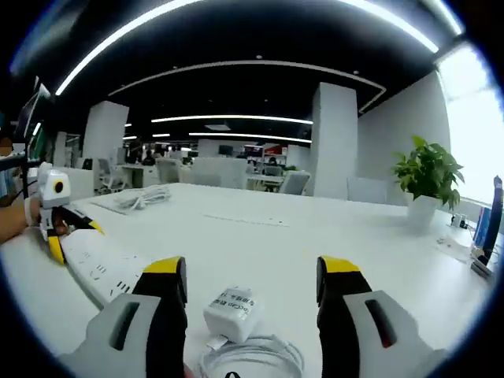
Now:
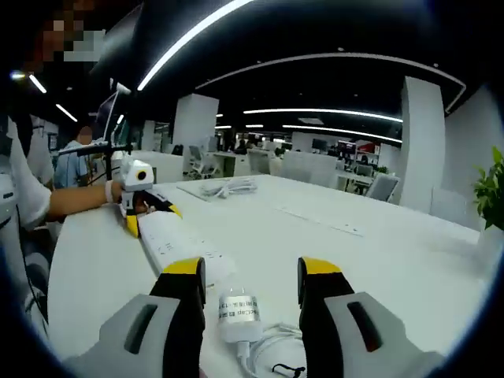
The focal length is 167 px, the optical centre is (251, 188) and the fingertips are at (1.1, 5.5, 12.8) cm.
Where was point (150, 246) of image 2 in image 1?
[81, 272]
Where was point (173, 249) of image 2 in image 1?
[107, 271]
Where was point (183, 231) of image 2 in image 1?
[109, 248]
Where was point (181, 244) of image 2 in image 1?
[113, 264]
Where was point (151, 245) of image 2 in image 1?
[81, 270]
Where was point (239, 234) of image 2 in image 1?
[167, 243]
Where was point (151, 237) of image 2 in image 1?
[79, 260]
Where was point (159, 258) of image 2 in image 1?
[94, 285]
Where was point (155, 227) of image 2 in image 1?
[80, 247]
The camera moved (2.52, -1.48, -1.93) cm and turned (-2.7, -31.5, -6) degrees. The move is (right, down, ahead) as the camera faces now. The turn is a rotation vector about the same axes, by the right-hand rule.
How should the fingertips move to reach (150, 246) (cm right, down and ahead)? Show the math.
Match in image 1: (81, 272)
Lens distortion: too large to triangulate
Estimated depth ≈ 20.7 cm
Right of the camera ≈ -15.2 cm
Down from the camera ≈ 8.8 cm
From the fingertips = (right, down, depth) - fingertips = (-15.2, 8.8, 20.7) - (1.1, 5.5, 12.8) = (-16.3, 3.3, 7.9) cm
Between the fingers? no
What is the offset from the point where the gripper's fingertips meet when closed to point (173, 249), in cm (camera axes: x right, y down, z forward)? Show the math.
Match in image 1: (107, 271)
Lens distortion: too large to triangulate
Estimated depth ≈ 20.2 cm
Right of the camera ≈ -10.8 cm
Down from the camera ≈ 8.4 cm
From the fingertips = (right, down, depth) - fingertips = (-10.8, 8.4, 20.2) - (1.1, 5.5, 12.8) = (-11.9, 2.9, 7.4) cm
Between the fingers? no
